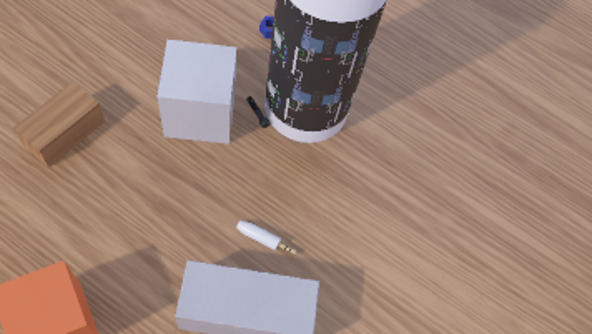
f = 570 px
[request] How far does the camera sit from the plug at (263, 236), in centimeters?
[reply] About 39.2 cm.
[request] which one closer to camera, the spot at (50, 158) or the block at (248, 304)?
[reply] The block at (248, 304) is the nearer one.
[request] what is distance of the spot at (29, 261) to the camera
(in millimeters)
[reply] It's roughly 372 mm from the lens.
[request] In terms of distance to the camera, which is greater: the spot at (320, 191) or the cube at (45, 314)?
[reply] The spot at (320, 191) is further.
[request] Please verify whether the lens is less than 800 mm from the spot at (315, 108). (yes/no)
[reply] yes
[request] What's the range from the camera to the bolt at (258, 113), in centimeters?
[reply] About 44.5 cm from the camera.
